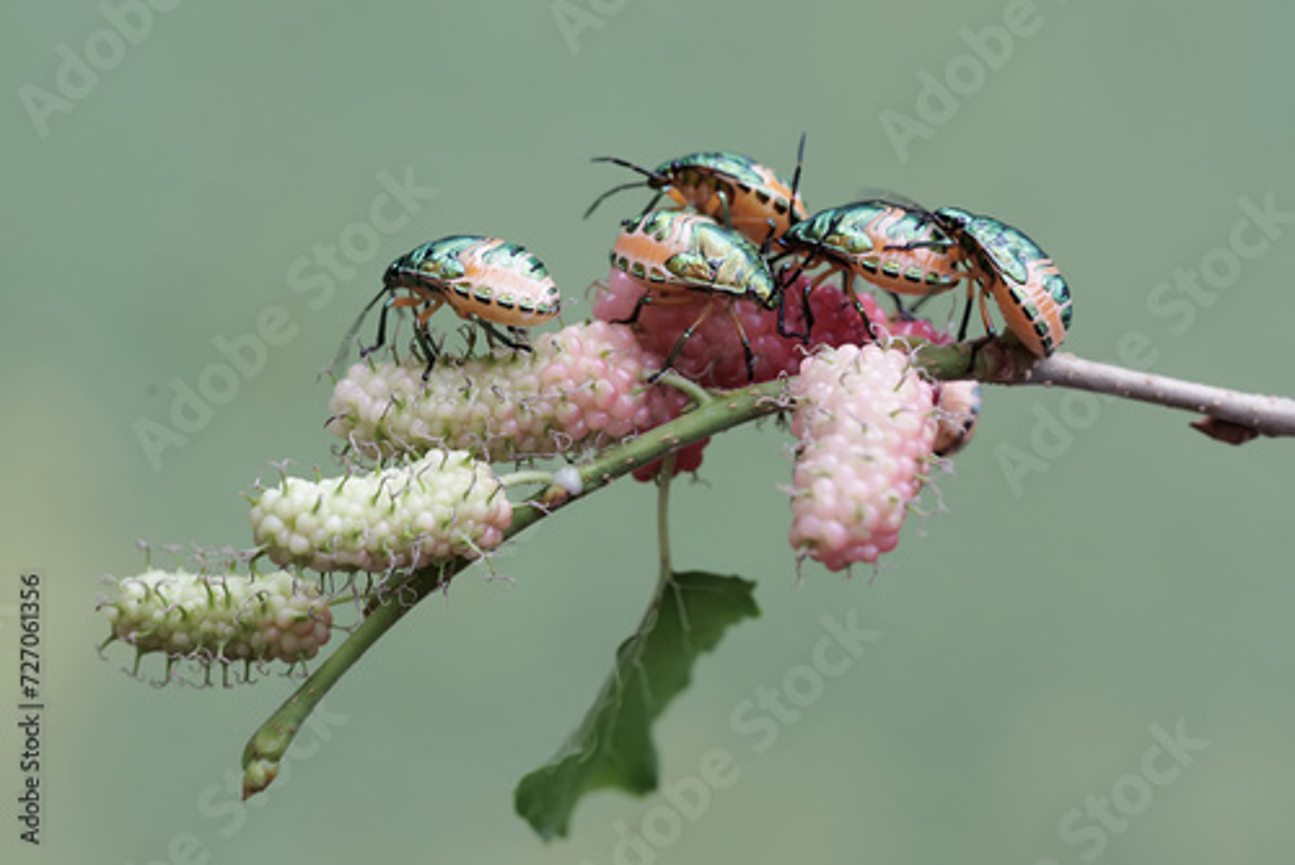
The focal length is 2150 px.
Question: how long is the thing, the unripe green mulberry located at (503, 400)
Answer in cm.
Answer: 2.3 centimeters

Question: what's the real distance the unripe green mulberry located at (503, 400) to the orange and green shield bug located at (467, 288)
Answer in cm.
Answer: 0.9 centimeters

